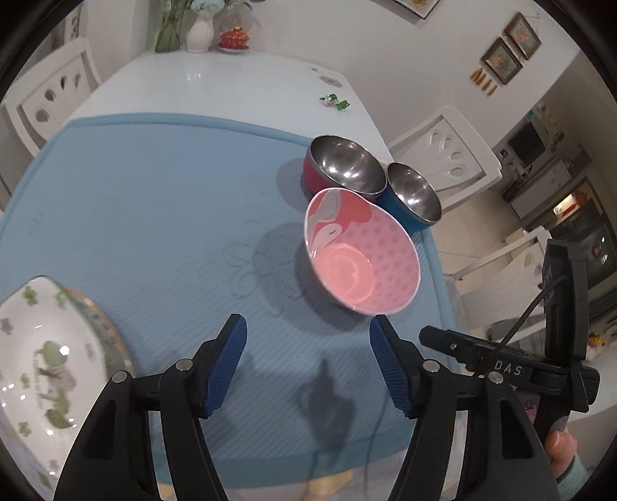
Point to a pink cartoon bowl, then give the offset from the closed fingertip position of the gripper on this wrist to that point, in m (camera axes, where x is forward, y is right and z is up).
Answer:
(362, 251), offset (0.158, 0.070, 0.042)

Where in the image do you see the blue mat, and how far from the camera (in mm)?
[154, 200], 234 mm

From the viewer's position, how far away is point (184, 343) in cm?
18.8

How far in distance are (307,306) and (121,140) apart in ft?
1.202

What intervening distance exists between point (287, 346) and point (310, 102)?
0.544m

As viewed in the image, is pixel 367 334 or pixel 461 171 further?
pixel 461 171

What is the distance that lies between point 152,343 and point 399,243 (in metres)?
0.288

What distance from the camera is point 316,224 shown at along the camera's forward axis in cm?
25.0

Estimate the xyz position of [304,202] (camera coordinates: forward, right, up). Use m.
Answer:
(0.312, -0.003, 0.074)

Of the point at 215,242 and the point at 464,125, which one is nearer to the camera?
the point at 215,242

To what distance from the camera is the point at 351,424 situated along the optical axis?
20.1cm

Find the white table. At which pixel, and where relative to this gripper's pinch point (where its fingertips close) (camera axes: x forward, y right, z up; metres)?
[216, 84], offset (0.284, -0.209, 0.436)

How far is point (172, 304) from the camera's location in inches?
7.82

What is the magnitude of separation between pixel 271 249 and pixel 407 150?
0.805m

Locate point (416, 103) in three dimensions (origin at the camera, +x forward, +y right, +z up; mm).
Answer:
(830, 504, 701)

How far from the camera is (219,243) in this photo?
24.3 centimetres

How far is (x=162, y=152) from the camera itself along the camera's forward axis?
0.870 feet

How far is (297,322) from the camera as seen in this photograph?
237 mm

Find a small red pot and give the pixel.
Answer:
[234,39]

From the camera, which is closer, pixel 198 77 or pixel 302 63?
pixel 198 77

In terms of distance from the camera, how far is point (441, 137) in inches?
26.53
